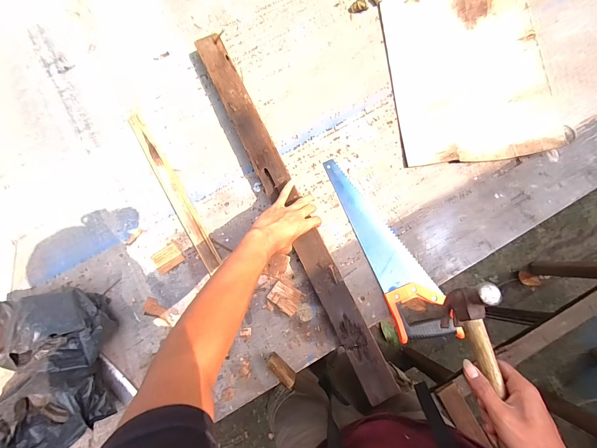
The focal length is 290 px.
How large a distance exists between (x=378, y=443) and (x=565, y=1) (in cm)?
105.5

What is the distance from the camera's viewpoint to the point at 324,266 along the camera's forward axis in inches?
22.55

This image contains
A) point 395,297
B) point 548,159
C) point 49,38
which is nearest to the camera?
point 395,297

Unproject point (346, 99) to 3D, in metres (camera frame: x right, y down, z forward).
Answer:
(0.112, -0.288, 0.681)

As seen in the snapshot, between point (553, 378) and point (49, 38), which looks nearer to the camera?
point (49, 38)

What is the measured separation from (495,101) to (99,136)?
0.921 metres

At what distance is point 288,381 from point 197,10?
87.0cm

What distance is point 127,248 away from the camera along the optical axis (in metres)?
0.628

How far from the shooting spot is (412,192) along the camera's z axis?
0.644 meters

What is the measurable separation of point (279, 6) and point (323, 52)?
171mm

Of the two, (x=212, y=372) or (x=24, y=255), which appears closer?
(x=212, y=372)

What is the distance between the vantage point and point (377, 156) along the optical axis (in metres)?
0.661

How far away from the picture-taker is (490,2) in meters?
0.700

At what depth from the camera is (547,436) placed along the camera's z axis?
334 millimetres

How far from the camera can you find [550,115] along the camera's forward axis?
0.627 meters

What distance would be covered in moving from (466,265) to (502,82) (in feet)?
1.410

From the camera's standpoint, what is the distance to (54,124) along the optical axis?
0.679 m

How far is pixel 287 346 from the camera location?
23.17 inches

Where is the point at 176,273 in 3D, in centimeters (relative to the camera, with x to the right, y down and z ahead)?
(-25.5, 10.4, 61.7)

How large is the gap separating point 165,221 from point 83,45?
0.497 meters

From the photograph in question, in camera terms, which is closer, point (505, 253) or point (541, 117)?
point (541, 117)

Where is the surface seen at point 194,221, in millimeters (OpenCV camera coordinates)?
(-220, -6, 624)

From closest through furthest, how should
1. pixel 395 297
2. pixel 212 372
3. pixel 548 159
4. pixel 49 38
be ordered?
pixel 212 372 < pixel 395 297 < pixel 548 159 < pixel 49 38
